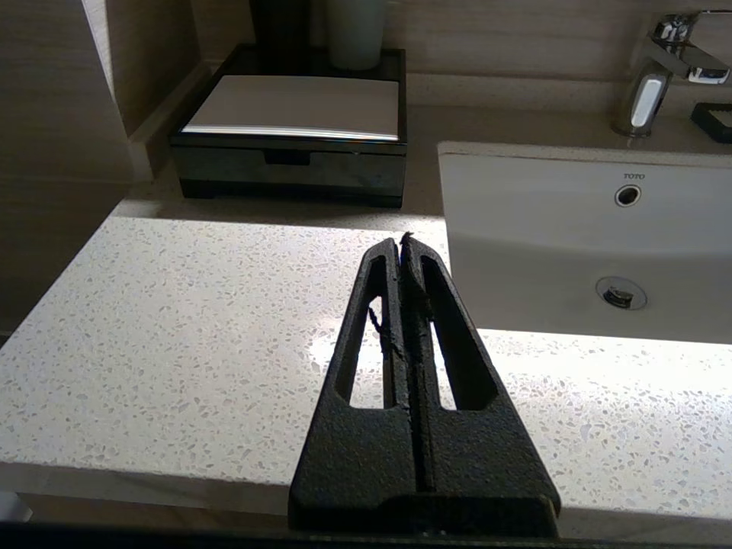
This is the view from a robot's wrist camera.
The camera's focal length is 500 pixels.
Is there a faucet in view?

Yes, a shiny metal faucet is at the upper right.

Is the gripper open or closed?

The gripper is closed, with its two fingers together.

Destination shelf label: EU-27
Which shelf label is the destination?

Shelf label EU-27

I'd like to know which is nearer the camera: the counter seen at <175, 320> or point <224, 40>.

The counter seen at <175, 320>

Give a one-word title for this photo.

Washroom

